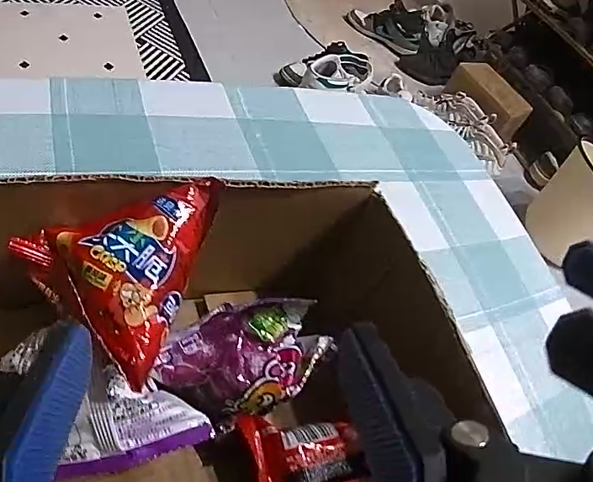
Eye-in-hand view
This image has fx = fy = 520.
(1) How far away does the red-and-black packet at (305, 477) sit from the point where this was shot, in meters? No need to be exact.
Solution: Somewhere near 0.23 meters.
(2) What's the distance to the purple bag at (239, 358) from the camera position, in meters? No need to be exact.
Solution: I'd estimate 0.23 meters.
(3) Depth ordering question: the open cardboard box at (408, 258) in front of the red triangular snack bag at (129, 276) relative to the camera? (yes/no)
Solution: No.
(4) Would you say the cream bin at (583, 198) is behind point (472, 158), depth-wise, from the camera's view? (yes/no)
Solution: Yes.
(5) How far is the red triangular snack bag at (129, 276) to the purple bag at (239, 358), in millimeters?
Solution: Roughly 67 millimeters.
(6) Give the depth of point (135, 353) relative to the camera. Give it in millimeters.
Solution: 186 millimeters, roughly.
